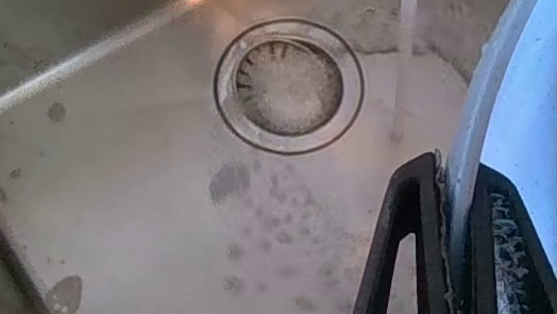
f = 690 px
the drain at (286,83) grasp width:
4.6 in.
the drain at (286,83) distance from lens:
21.5 in.
